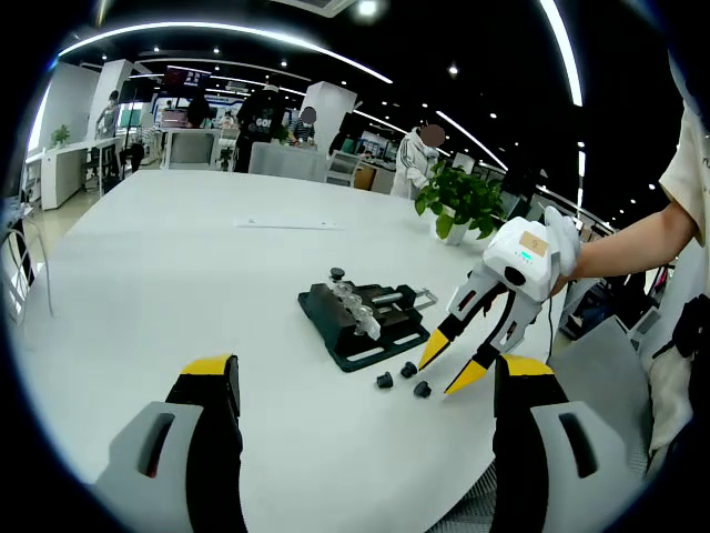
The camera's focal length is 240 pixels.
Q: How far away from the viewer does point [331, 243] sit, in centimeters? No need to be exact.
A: I'd estimate 54 centimeters.
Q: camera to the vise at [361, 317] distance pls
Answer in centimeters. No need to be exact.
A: Around 26 centimeters.
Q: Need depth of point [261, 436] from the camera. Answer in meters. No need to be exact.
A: The camera is 0.14 meters from point [261, 436].
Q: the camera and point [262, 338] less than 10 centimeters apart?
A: No
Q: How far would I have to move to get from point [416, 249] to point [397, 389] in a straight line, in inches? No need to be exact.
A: approx 20 inches
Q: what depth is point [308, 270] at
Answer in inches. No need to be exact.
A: Close to 16 inches.
